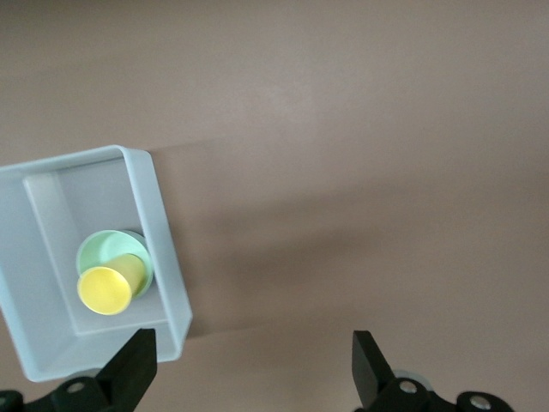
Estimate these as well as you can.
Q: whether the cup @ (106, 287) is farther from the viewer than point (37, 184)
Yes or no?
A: No
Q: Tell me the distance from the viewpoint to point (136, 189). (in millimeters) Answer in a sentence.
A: Looking through the camera, point (136, 189) is about 437 mm away.
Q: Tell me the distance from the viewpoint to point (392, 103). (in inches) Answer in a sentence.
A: Seen from the camera, point (392, 103) lies at a depth of 20.1 in.
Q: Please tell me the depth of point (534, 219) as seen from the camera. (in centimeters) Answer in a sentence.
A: Point (534, 219) lies at roughly 54.4 cm from the camera.
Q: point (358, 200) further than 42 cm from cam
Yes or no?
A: Yes
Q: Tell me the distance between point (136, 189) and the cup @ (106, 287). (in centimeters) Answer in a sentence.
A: The actual distance between point (136, 189) and the cup @ (106, 287) is close to 15.2 cm.
